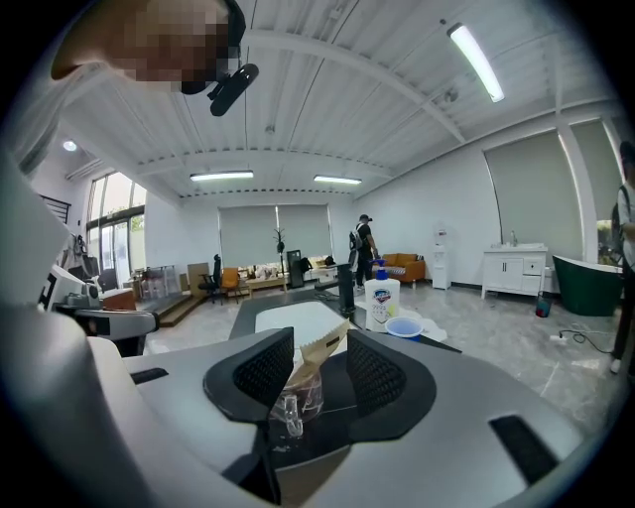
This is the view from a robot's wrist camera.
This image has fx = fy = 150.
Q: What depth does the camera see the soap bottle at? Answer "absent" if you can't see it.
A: Approximately 0.35 meters
